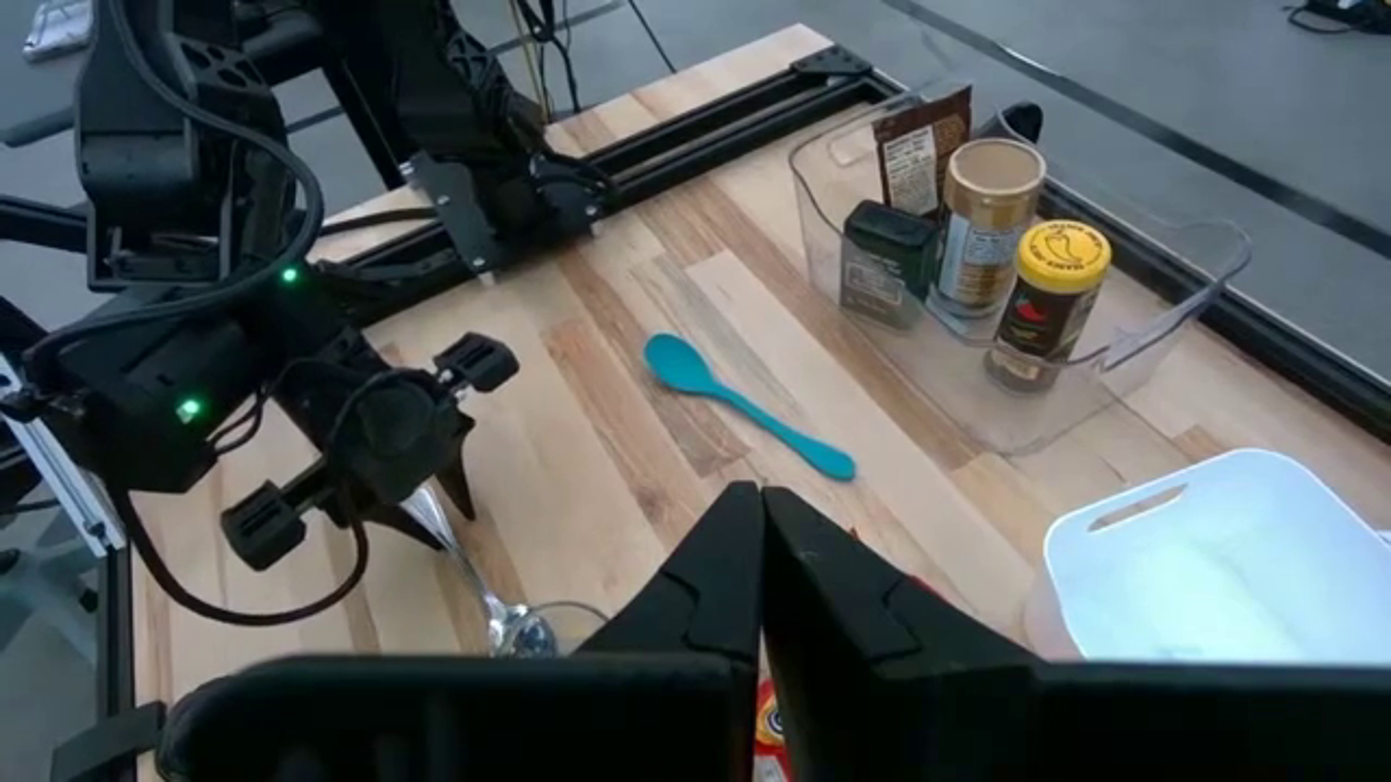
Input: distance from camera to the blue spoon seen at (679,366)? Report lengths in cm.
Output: About 52 cm.
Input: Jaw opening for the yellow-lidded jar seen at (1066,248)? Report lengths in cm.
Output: About 5 cm.
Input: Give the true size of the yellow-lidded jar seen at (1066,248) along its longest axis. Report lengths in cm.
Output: About 12 cm.
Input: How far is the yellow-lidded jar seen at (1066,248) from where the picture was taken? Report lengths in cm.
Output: About 40 cm.
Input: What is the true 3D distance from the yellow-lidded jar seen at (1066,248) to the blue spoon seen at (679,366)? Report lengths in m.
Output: About 0.26 m.
